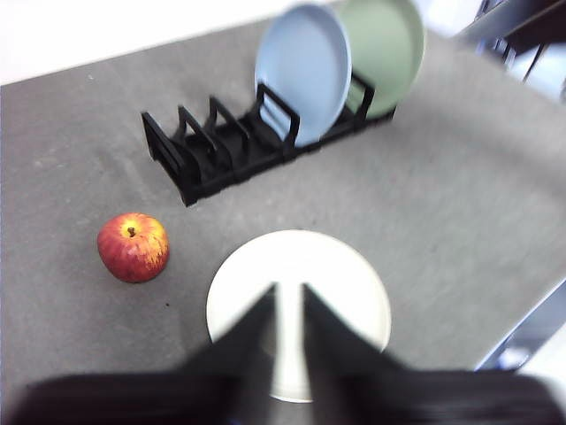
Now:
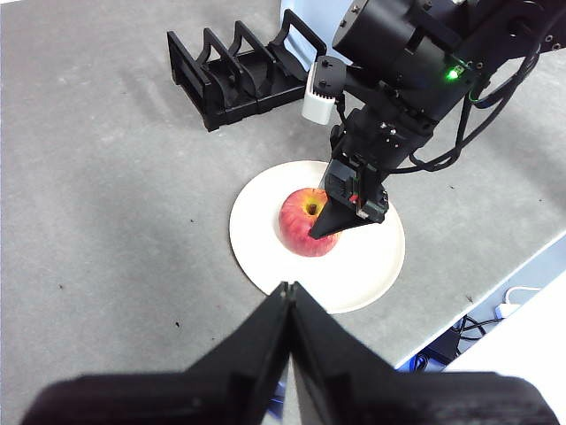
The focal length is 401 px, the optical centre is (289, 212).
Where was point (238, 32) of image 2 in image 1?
[212, 107]
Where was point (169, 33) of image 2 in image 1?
[143, 114]
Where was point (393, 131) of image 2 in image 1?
moved
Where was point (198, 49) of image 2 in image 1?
[175, 124]
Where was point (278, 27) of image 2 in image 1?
[253, 97]
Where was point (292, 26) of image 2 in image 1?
[266, 97]
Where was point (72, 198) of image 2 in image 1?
[44, 289]
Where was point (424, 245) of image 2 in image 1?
[411, 314]
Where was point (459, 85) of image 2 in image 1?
moved
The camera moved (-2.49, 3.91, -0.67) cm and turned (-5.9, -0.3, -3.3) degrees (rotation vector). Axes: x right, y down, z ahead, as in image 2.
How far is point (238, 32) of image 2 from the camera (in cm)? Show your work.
In image 1: (212, 107)
Lens distortion: small
Corrected for the turn = (212, 107) rotated by (5.9, 0.3, 3.3) degrees = (219, 57)
Shift in y = 57 - 32 = 25 px
Pixels from centre = 57 - 212 = -155 px
Depth = (focal length * move down - pixels from centre * move ahead) / shift = (401 * 3.91 - (-155) * (-0.67)) / 25 = (1567.91 - 103.85) / 25 = 1464.06 / 25 = 58.6 cm
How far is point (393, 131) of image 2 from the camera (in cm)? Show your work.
In image 1: it moved, so can't triangulate
Estimated depth ≈ 33.1 cm
